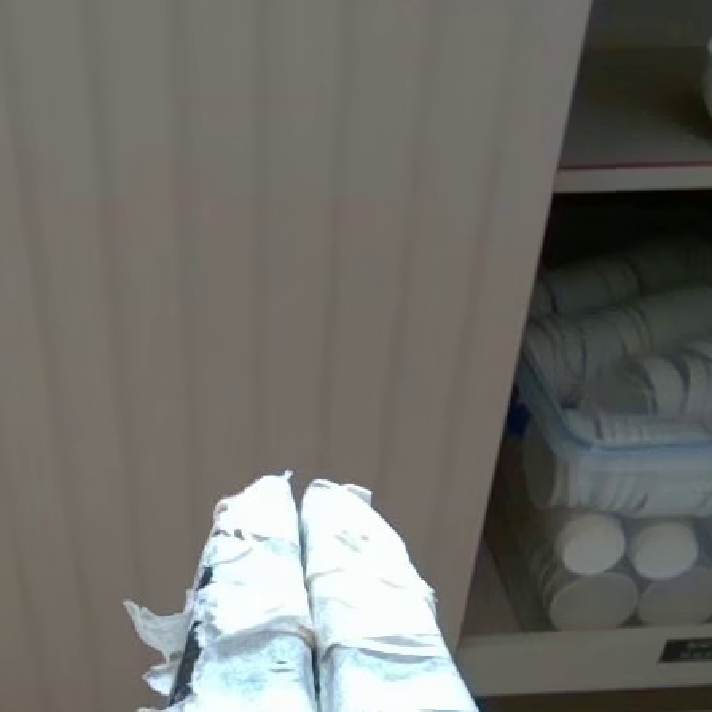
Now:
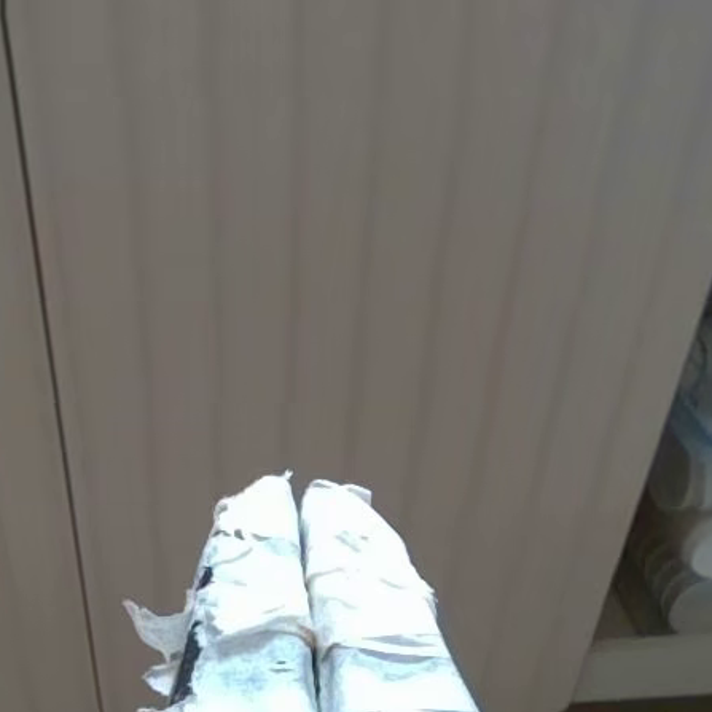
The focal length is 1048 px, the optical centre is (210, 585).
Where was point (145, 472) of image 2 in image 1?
out of view
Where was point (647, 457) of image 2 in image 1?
[491, 453]
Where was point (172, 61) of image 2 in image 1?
out of view
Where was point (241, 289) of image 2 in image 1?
[64, 284]
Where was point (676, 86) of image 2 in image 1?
[472, 85]
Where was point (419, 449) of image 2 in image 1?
[262, 444]
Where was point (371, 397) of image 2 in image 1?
[207, 391]
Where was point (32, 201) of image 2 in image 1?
out of view
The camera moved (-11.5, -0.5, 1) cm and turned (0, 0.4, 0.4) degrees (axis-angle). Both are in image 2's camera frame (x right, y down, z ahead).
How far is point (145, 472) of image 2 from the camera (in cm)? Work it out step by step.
In image 1: out of view, so can't triangulate
Estimated depth ≈ 72.8 cm
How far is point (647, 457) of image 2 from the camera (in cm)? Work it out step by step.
In image 1: (491, 453)
Lens distortion: small
Corrected for the turn = (491, 453) rotated by (0, -0.4, -0.4) degrees = (482, 451)
Parallax in x = 482 − 647 = -165 px
Pixels from centre = 482 − 210 = 272 px
Depth = (focal length × move right − pixels from centre × move ahead) / parallax = (1048 × (-11.5) − 272 × 1) / (-165) = (-12052 − 272) / (-165) = -12324 / (-165) = 74.7 cm
